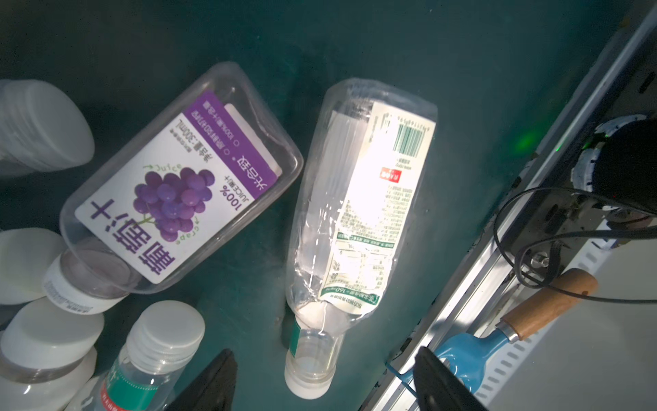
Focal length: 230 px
Check which of the point at x=417, y=107 and the point at x=522, y=261 is farther from the camera. Answer: My answer is the point at x=522, y=261.
Estimate the distance from the camera to the grape-juice bottle at x=178, y=185. I need it in centimetres. Round it. Answer: Its depth is about 12 cm.
Distance from camera: which is greater, the white-green-label bottle at x=355, y=220 or the point at x=464, y=375? Answer: It's the point at x=464, y=375.
Along the viewing direction, how far away is the point at x=105, y=49? I need it in centimetres. Round it. Answer: 13 cm.
How far into the scene is the point at x=237, y=218, counting from the camera? I need it in centimetres. Round it. Answer: I'd estimate 13 cm.
Of the point at x=76, y=346 and the point at x=591, y=332, which is a longer way from the camera? Answer: The point at x=591, y=332.
Can you estimate how far the grape-juice bottle at x=178, y=185 is from the white-green-label bottle at x=355, y=220? I need it in centimetres. Round it. Answer: I'd say 10 cm.
